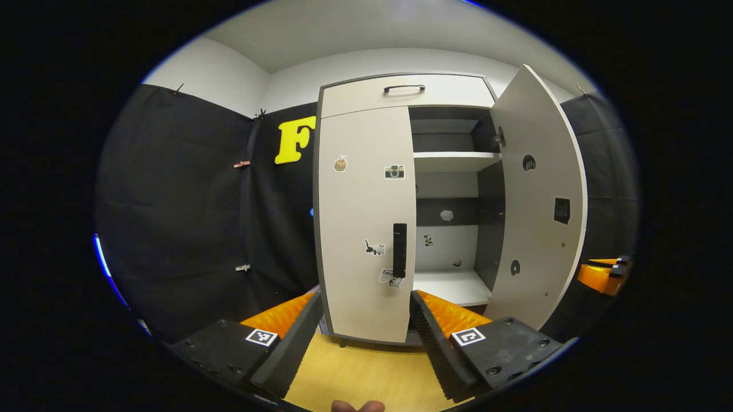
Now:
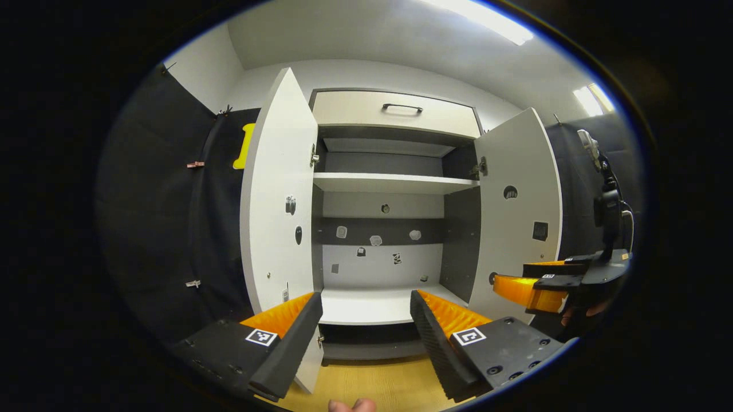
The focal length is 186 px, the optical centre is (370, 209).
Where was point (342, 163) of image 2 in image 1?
hidden
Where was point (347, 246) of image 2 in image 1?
hidden
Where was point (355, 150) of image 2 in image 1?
hidden
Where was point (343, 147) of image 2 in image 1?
hidden
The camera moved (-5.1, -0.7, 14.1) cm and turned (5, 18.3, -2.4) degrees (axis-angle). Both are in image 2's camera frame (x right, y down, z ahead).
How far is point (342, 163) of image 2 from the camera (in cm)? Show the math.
Match in image 1: hidden, so can't triangulate
Estimated depth ≈ 69.8 cm
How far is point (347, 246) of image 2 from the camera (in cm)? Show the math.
Match in image 1: hidden, so can't triangulate
Estimated depth ≈ 72.2 cm
